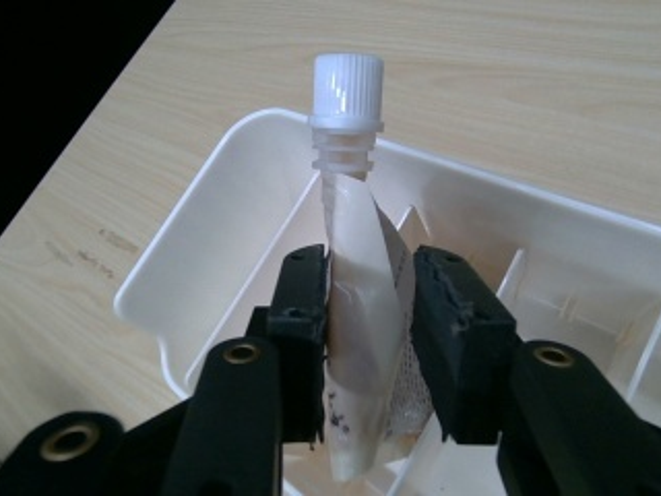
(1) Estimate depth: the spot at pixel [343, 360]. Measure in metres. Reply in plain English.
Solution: Around 0.084m.
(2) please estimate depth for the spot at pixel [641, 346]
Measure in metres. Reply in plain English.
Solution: I'd say 0.159m.
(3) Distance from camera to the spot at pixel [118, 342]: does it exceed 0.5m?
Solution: Nope
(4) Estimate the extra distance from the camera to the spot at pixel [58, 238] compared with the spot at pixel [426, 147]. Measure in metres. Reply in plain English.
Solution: Around 0.092m deeper.
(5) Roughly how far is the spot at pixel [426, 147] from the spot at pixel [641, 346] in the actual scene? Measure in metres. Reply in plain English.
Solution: They're about 0.169m apart.
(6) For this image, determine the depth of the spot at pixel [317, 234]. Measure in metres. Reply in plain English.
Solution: Roughly 0.238m from the viewpoint.
